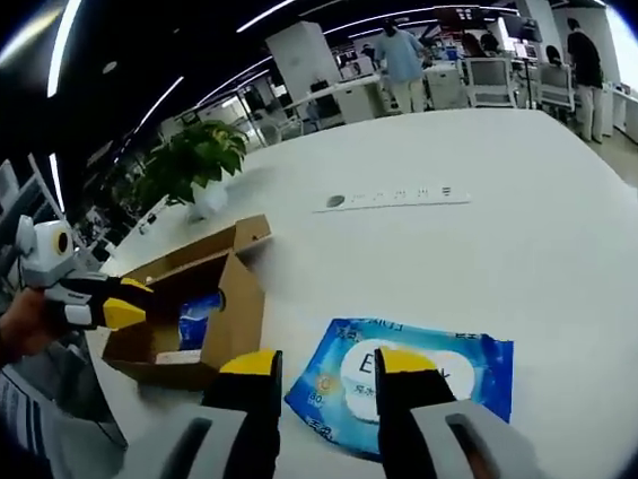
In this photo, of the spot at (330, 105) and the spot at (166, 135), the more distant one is the spot at (166, 135).
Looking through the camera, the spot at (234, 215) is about 2.0 ft away.
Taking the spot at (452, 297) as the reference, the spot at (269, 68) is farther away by 14.3 ft.
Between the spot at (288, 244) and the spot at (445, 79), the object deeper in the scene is the spot at (445, 79).
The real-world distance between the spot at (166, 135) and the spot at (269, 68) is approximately 10.0 ft.
